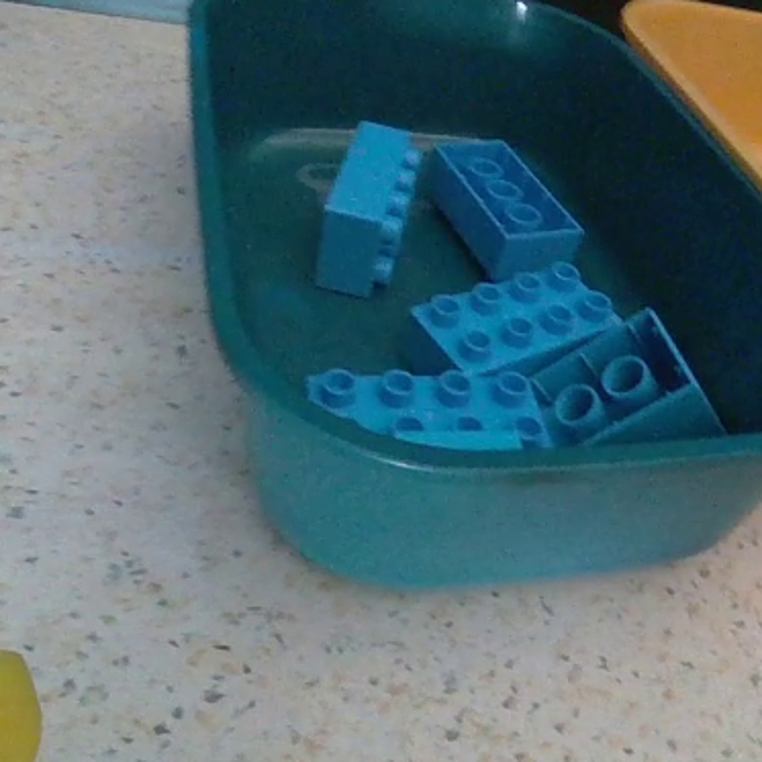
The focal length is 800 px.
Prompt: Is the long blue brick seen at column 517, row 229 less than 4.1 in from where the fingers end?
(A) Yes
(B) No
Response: (B)

